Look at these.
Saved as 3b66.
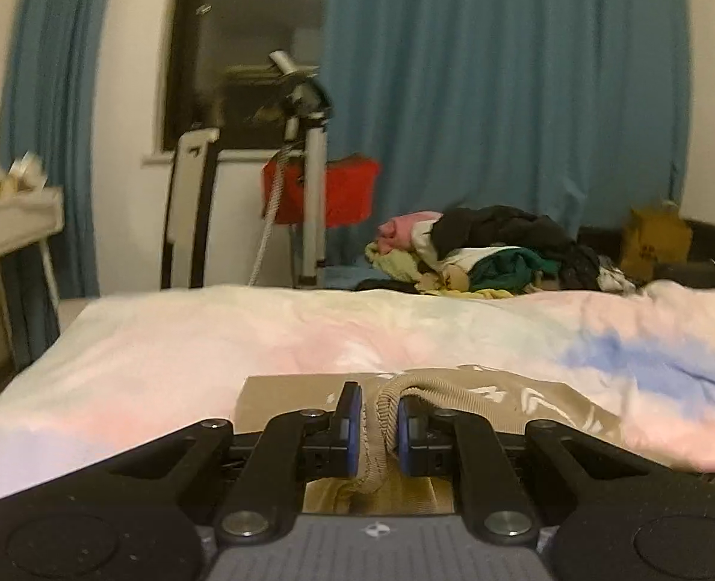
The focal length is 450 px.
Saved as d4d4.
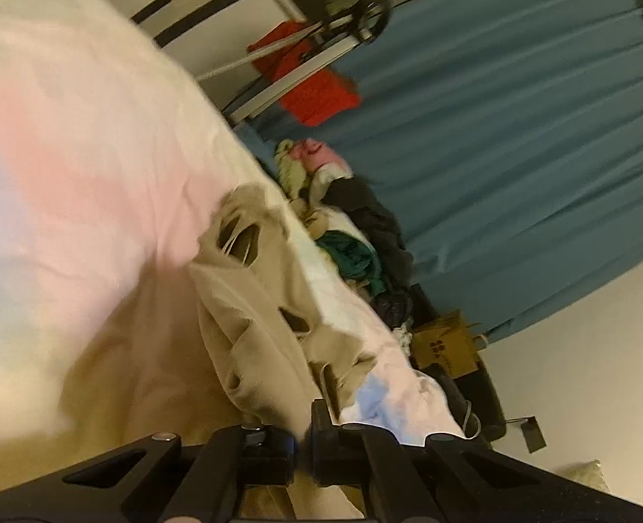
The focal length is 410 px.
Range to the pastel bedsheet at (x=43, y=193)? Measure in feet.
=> 0.7
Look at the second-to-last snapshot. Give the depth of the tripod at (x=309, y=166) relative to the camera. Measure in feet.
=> 3.8
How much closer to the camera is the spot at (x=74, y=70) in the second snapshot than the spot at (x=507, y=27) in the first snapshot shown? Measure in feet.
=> 4.1
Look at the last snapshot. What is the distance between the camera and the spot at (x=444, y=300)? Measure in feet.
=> 6.6
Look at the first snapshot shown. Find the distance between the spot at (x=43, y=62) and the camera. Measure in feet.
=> 4.6
